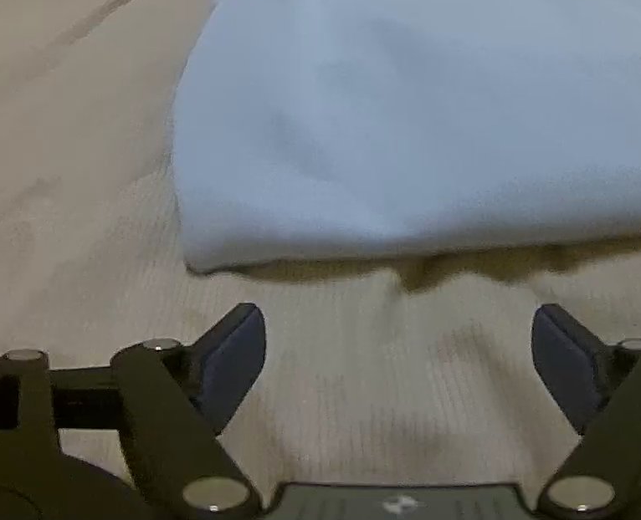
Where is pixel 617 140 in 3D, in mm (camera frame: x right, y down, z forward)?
(113, -44, 218)

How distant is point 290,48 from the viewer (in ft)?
0.96

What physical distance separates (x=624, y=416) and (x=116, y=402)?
0.246ft

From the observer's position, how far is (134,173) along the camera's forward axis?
0.31 m

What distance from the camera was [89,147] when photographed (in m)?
0.33

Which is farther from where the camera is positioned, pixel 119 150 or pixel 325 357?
pixel 119 150

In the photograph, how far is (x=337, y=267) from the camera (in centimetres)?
24.8

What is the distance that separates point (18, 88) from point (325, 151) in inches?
9.96

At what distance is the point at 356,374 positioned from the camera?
221mm

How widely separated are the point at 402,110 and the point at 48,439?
209mm

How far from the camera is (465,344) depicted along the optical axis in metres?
0.22

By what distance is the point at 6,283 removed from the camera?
280 mm

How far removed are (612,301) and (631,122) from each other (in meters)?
0.07

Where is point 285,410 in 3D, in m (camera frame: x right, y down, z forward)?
(-0.013, 0.053, 0.218)

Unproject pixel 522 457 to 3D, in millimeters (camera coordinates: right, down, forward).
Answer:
(64, 67, 192)

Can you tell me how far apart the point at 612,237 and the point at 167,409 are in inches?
7.58

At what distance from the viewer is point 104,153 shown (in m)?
0.32

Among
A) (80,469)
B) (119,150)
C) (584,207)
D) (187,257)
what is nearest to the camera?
(80,469)

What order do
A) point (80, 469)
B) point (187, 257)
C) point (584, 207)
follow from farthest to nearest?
1. point (187, 257)
2. point (584, 207)
3. point (80, 469)

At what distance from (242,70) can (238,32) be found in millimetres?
33

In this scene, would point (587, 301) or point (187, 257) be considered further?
point (187, 257)

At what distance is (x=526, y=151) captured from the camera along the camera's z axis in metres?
0.23

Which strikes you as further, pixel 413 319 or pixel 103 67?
pixel 103 67
